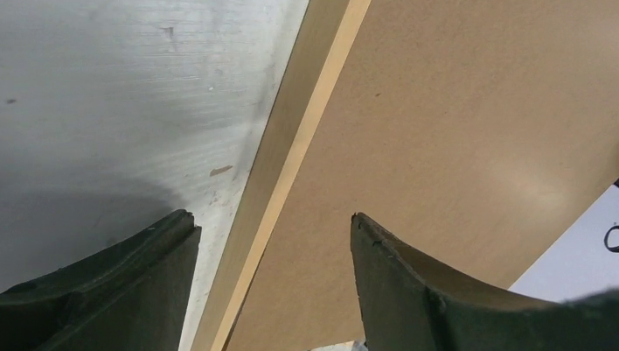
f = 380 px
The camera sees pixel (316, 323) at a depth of 0.298 metres.
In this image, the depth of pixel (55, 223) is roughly 0.102 metres.
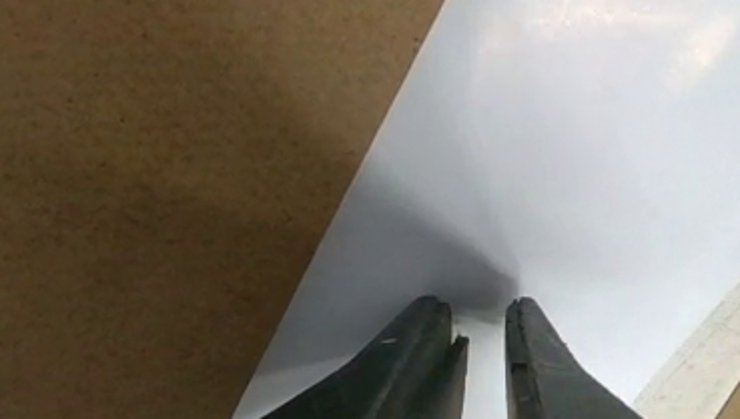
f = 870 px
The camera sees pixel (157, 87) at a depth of 0.105 metres.
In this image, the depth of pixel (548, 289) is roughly 0.157 metres.
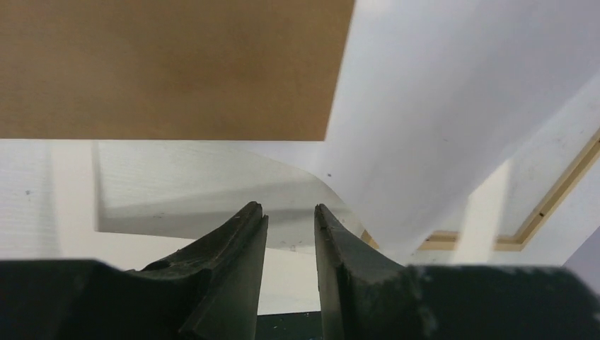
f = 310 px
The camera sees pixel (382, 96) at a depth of 0.272 metres.
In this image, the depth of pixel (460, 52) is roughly 0.275 metres.
